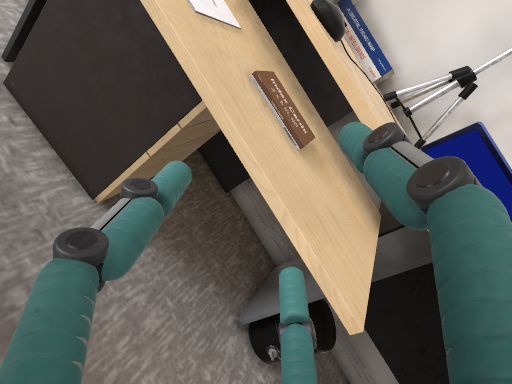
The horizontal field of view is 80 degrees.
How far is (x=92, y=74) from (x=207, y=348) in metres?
0.827

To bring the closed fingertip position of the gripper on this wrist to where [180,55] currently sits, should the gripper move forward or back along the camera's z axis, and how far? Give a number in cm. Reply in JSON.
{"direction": "forward", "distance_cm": 18.9}

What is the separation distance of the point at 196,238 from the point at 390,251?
655mm

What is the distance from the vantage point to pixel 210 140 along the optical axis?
1.356m

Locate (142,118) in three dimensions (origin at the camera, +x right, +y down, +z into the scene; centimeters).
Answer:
(-26.6, -17.2, 71.9)

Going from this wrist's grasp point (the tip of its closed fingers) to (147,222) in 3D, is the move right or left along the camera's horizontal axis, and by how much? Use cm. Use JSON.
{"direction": "left", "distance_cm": 5.0}

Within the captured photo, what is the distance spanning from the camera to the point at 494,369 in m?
0.042

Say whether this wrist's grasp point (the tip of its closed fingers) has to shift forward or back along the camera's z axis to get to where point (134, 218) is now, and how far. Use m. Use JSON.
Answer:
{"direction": "back", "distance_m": 0.055}

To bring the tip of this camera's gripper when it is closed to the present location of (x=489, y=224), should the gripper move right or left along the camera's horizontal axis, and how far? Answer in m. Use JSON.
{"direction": "right", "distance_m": 0.037}

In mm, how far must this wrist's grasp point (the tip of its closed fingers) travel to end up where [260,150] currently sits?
216

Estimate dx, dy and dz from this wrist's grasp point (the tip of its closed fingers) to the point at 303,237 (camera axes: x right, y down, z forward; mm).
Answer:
(46, 44, 189)

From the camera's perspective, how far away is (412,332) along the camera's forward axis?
3.994 ft

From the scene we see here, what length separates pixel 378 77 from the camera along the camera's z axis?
889 mm

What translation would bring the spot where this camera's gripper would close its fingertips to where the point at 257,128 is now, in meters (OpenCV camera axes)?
(-0.007, -0.091, 0.232)

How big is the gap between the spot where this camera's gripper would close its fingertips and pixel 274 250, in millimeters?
1287

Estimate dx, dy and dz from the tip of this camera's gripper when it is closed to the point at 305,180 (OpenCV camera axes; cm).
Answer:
(6.2, -2.5, 27.6)

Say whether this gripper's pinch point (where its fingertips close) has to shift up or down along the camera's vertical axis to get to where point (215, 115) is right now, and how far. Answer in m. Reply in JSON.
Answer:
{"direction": "up", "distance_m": 0.098}

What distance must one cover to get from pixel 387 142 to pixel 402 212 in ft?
0.115

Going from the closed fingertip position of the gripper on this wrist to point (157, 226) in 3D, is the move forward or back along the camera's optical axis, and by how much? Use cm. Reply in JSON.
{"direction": "back", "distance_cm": 4.5}

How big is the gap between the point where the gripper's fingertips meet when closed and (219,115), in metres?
0.220
